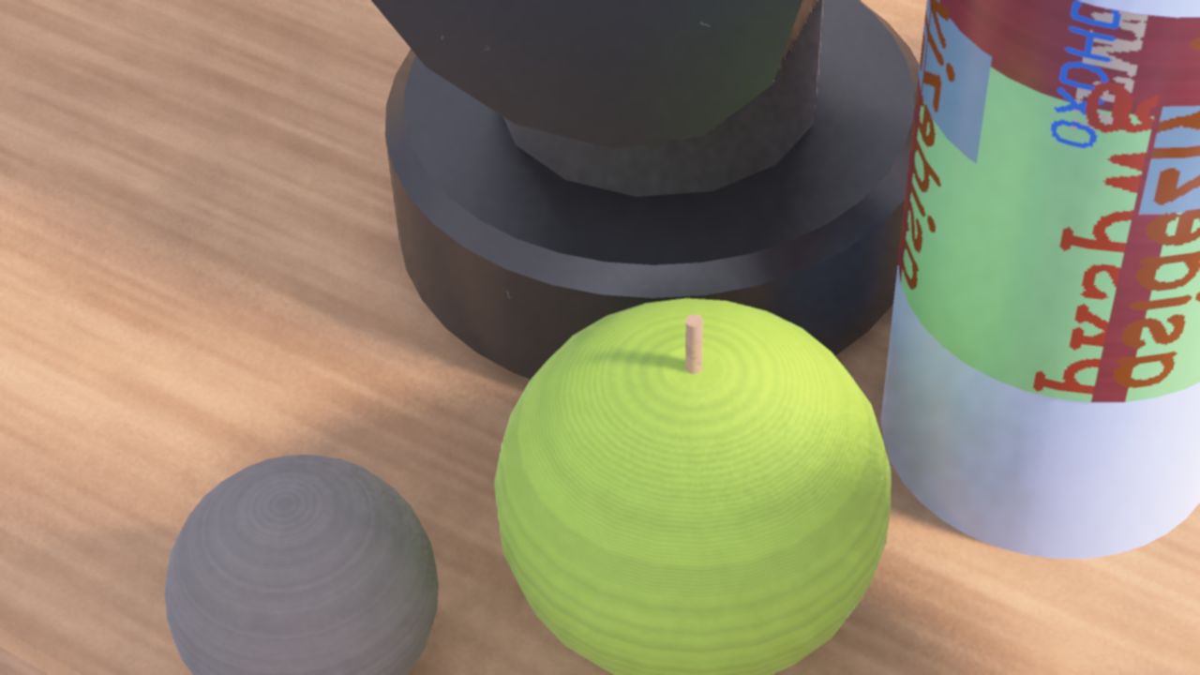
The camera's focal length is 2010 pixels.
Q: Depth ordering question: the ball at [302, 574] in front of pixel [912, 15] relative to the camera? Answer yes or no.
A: Yes.
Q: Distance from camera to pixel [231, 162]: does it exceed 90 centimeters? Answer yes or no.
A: No.
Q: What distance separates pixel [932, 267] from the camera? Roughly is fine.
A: Around 32 centimeters.
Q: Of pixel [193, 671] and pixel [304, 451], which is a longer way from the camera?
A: Pixel [304, 451].
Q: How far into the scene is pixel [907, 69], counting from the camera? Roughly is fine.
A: Around 38 centimeters.
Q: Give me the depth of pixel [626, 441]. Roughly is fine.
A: Around 29 centimeters.
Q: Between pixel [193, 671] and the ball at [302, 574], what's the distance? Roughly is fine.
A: Around 3 centimeters.
